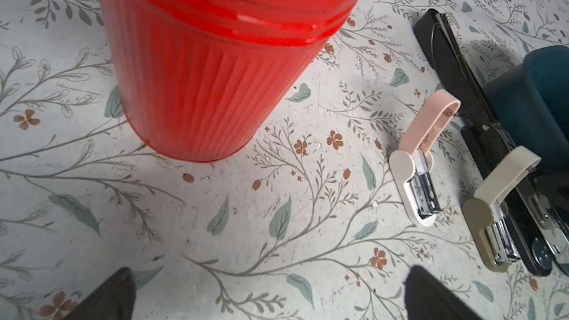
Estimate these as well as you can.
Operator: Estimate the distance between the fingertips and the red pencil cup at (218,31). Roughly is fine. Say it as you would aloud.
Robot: eight centimetres
